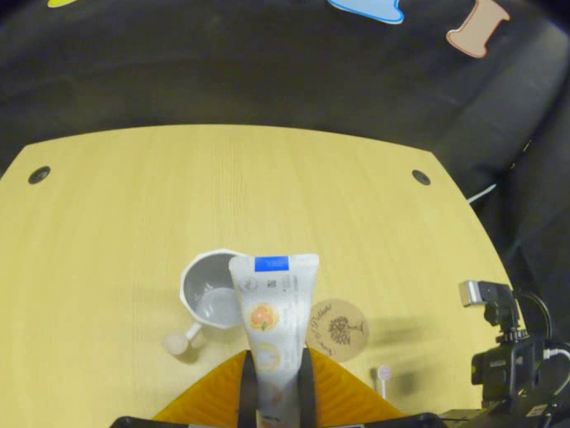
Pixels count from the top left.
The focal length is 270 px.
pixel (x=369, y=102) vs the toothpaste, which is further away
Answer: pixel (x=369, y=102)
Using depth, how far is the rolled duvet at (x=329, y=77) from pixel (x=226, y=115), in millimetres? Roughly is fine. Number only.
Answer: No rolled duvet in this image
What is the distance between the camera and the worktop at (x=95, y=292), in millimetres? Roughly is fine. Number only.
Answer: 275
Estimate the camera's range to the coaster. In millimetres, please. Roughly is fine. Number only.
Answer: 299
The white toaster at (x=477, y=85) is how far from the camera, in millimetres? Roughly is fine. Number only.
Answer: White toaster not visible
